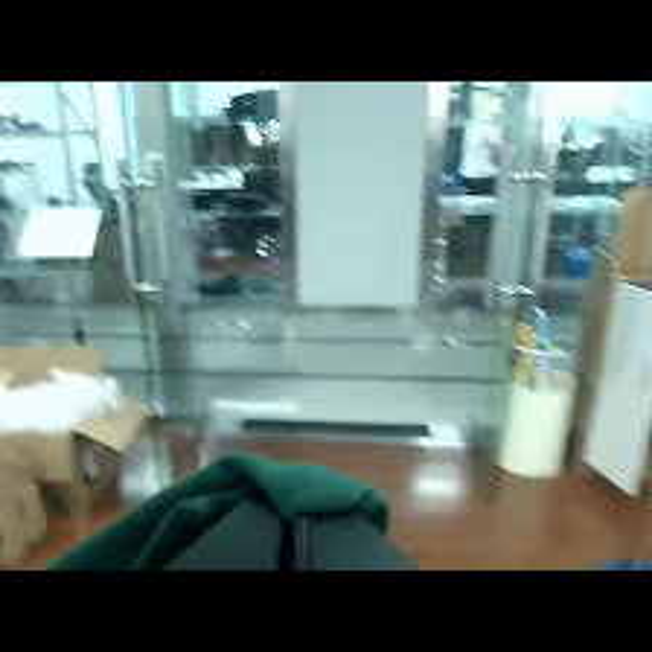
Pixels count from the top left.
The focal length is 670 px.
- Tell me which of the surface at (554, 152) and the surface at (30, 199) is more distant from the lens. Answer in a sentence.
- The surface at (30, 199) sits farther back.
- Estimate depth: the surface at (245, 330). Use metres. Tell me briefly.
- Somewhere near 1.38 m.
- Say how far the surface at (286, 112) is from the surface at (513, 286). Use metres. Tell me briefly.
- Approximately 0.52 m.
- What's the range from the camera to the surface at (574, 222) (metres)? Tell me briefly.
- Around 1.17 m.
